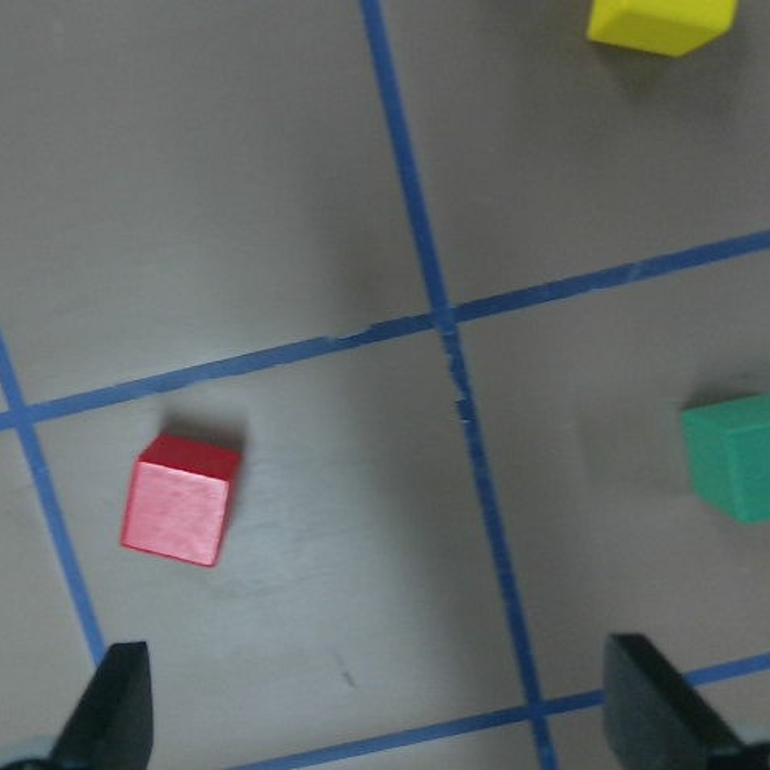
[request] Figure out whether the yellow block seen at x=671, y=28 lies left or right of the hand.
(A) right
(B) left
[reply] A
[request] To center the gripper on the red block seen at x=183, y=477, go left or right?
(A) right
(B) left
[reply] B
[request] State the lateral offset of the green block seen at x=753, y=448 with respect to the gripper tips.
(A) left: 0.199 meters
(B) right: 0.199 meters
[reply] B
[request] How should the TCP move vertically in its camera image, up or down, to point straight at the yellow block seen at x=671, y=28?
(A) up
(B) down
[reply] A
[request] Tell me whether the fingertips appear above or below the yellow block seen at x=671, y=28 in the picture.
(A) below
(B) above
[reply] A
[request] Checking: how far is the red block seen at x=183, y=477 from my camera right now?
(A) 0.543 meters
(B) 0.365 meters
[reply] B
